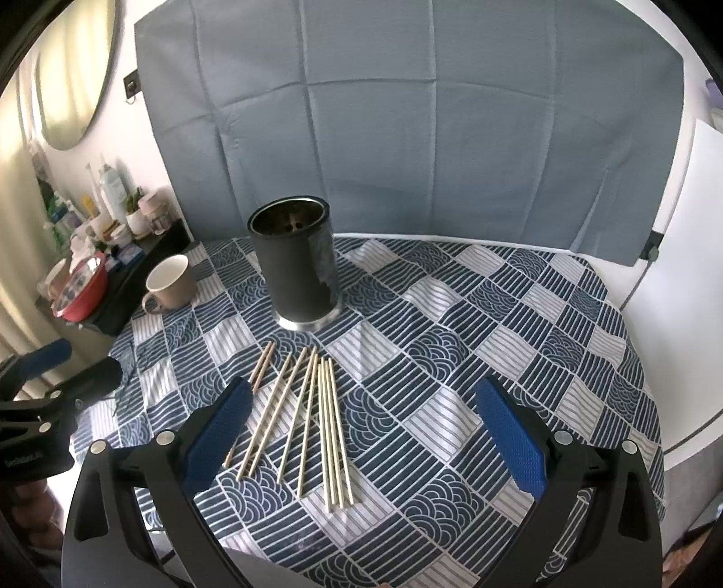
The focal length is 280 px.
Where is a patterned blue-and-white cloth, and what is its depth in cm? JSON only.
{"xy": [435, 317], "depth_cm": 41.4}
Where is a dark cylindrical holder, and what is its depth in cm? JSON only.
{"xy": [284, 258], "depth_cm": 32.3}
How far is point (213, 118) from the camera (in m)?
0.396
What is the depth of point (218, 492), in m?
0.243
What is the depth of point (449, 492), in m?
0.239
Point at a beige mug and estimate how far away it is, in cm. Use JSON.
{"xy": [169, 272], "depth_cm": 45.8}
